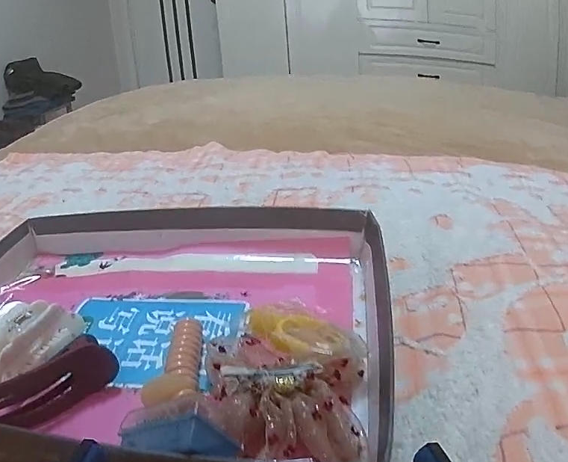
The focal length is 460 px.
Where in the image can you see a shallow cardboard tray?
[381,318]

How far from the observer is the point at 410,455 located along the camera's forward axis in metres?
0.181

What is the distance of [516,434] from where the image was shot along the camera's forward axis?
18.2 centimetres

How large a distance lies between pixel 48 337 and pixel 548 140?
899 millimetres

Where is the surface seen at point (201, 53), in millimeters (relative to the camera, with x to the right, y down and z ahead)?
(-560, -1285, 3070)

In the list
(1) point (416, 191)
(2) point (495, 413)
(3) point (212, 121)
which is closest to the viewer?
(2) point (495, 413)

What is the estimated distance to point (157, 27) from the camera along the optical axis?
10.059ft

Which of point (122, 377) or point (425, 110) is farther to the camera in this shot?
point (425, 110)

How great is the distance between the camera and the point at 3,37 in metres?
2.018

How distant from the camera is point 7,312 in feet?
0.778

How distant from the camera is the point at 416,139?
706 millimetres

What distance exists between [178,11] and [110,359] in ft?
10.809

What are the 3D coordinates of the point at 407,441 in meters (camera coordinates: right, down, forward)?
(0.058, 0.094, 0.189)

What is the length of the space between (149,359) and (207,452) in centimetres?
10.8

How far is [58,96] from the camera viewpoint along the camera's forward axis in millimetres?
2135

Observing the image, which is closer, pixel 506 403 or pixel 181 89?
pixel 506 403

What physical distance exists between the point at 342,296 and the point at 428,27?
97.97 inches

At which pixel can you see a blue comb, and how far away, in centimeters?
[179,433], 15.5 centimeters

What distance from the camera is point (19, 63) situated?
6.920 ft

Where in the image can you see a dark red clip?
(33,392)
